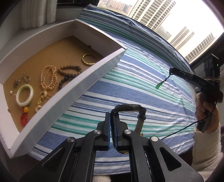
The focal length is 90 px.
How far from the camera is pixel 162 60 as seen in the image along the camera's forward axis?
0.605m

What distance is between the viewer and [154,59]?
546 mm

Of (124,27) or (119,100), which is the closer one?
(119,100)

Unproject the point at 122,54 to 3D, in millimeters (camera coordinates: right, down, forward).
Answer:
(41, -139, 292)

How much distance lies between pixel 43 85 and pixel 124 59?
37.1 cm

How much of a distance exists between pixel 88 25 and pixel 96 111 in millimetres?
351

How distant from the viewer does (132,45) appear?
20.11 inches

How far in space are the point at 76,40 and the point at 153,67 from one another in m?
0.470

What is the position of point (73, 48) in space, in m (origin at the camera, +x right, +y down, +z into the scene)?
(-0.168, -0.199, 0.324)

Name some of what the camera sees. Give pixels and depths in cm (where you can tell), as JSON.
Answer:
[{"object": "open white cardboard box", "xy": [78, 84], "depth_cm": 17.3}, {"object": "dark wristwatch", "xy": [129, 108], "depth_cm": 11.4}, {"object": "pearl strand", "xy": [48, 79]}, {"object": "small green pendant", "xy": [158, 85]}, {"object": "gold bangle", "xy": [89, 59]}, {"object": "pale jade bangle", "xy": [24, 95]}]

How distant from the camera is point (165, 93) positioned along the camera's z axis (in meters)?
0.425

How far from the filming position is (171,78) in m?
0.531

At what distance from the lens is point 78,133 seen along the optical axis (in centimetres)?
20.9

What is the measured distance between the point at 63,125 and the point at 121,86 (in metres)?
0.242

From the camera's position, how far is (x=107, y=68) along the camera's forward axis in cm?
28.0

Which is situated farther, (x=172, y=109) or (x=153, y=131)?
(x=172, y=109)

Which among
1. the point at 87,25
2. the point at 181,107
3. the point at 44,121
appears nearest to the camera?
the point at 44,121

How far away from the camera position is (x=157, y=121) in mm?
326
